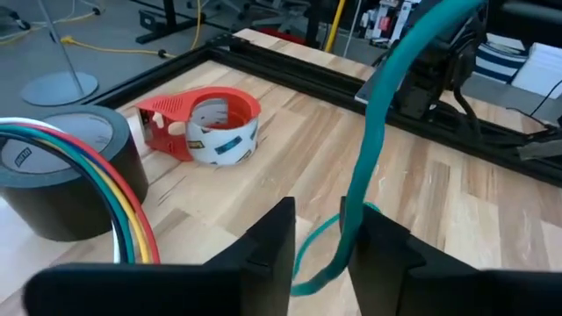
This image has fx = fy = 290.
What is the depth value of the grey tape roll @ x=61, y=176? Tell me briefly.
The grey tape roll @ x=61, y=176 appears at a camera distance of 8.1 in.

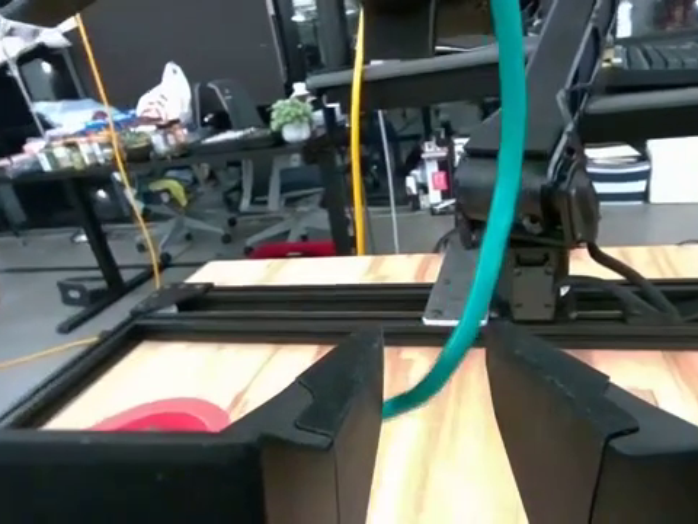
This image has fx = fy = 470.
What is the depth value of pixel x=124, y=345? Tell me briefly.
Pixel x=124, y=345 appears at a camera distance of 17.7 in.

